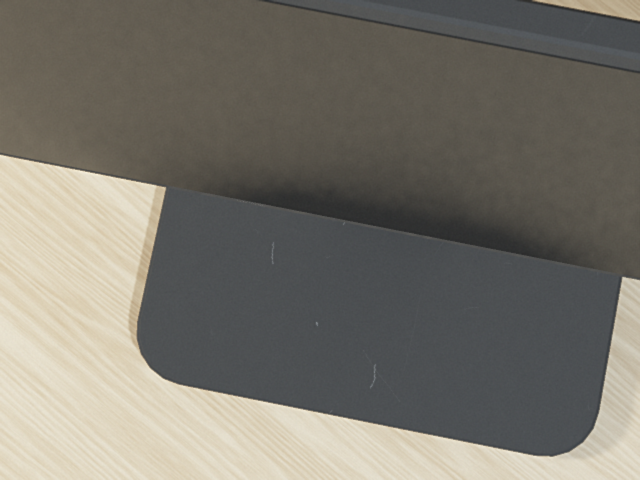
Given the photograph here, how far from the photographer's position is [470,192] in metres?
0.467

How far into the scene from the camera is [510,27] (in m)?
0.284

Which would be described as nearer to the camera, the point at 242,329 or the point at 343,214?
the point at 343,214

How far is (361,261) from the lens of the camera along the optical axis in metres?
0.664

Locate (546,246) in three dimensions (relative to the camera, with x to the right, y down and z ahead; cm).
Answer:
(8.9, 0.3, 55.2)

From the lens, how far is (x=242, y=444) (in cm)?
66.3

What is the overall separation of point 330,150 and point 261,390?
23.7 cm

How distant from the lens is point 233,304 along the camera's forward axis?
26.04 inches

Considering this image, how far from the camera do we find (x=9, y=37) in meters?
0.374

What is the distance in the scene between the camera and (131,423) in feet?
2.180

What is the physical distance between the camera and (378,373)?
2.156ft

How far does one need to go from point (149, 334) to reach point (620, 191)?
30.2 centimetres

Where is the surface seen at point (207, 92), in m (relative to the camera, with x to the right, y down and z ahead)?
(-0.031, -0.041, 0.393)

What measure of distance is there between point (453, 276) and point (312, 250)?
2.65 inches

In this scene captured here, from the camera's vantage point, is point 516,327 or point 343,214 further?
point 516,327

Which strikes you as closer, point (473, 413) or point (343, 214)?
point (343, 214)

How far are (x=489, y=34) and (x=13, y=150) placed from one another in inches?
13.17
